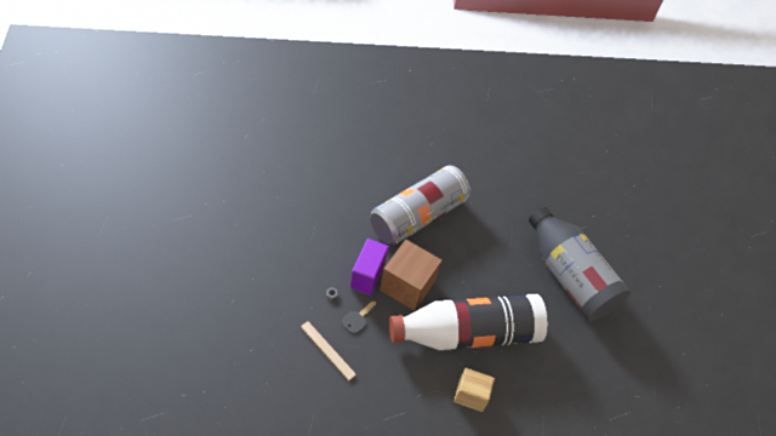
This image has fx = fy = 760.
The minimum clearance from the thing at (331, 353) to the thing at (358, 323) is 3.0 cm.
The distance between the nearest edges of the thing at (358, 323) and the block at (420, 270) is 1.9 cm.
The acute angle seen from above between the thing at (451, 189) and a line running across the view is 39°.
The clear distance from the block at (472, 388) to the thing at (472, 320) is 2.9 cm.
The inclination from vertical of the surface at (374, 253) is 90°.
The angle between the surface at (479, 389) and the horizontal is 1°.
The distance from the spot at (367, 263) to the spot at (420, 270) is 6.3 cm.
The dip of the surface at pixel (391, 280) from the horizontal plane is 89°.
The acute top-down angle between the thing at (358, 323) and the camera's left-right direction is 48°.
